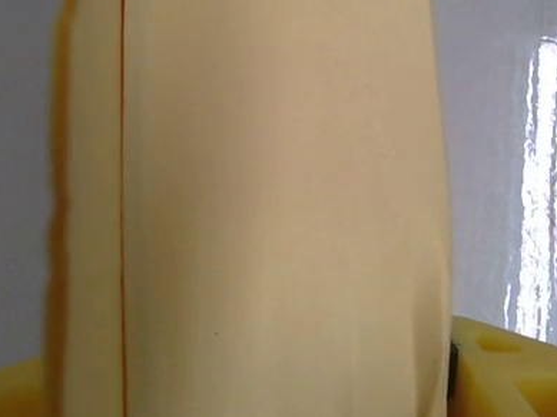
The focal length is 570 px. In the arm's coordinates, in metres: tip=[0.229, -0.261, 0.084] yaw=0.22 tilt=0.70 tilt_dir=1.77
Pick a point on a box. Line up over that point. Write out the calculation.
Box: pixel (265, 123)
Going straight down, the gripper lands at: (302, 346)
Error right in the picture ~ -0.004 m
Error up in the picture ~ 0.031 m
Picture right, in the arm's axes = (cos(yaw), sin(yaw)) = (cos(0.22), sin(0.22)) = (0.976, 0.218)
Picture up, in the arm's axes = (-sin(yaw), cos(yaw)) = (-0.218, 0.976)
Move = error right * picture right + error up * picture up = -0.004 * (0.976, 0.218) + 0.031 * (-0.218, 0.976) = (-0.011, 0.029) m
Target = tip + move = (0.229, -0.261) + (-0.011, 0.029) = (0.218, -0.232) m
Length of the move = sqrt((-0.011)**2 + 0.029**2) = 0.031 m
Lined up to begin with (within 0.02 m)? 0.031 >= 0.02, so no
